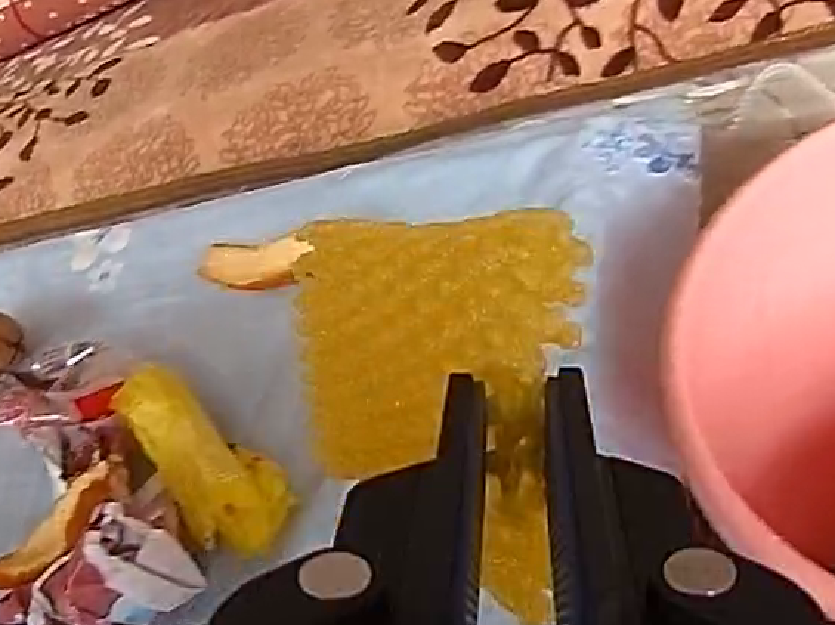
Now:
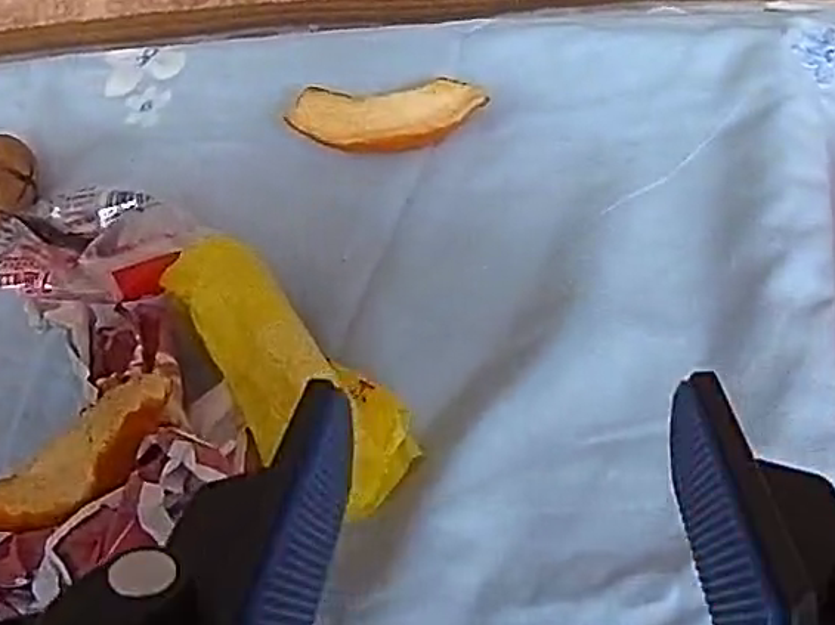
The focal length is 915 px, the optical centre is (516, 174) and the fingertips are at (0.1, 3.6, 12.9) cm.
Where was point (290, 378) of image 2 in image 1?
[195, 459]
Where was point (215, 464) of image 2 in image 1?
[148, 522]
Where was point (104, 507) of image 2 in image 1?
[69, 559]
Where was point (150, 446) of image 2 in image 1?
[97, 513]
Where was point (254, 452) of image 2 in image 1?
[182, 517]
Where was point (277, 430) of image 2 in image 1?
[191, 498]
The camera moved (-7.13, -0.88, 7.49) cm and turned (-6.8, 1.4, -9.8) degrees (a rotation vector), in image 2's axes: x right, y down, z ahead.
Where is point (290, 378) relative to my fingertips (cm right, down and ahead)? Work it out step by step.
Match in image 1: (195, 459)
Lens distortion: too large to triangulate
Estimated depth ≈ 21.6 cm
Right of the camera ≈ -5.5 cm
Down from the camera ≈ 5.0 cm
Offset = (right, down, depth) - fingertips = (-5.5, 5.0, 21.6) - (0.1, 3.6, 12.9) = (-5.6, 1.4, 8.7) cm
Would the fingertips close on that exact spot? no
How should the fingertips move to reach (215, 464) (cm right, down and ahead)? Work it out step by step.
Match in image 1: (148, 522)
Lens distortion: too large to triangulate
Estimated depth ≈ 18.4 cm
Right of the camera ≈ -6.6 cm
Down from the camera ≈ 6.3 cm
Offset = (right, down, depth) - fingertips = (-6.6, 6.3, 18.4) - (0.1, 3.6, 12.9) = (-6.7, 2.7, 5.5) cm
Would the fingertips close on that exact spot? no
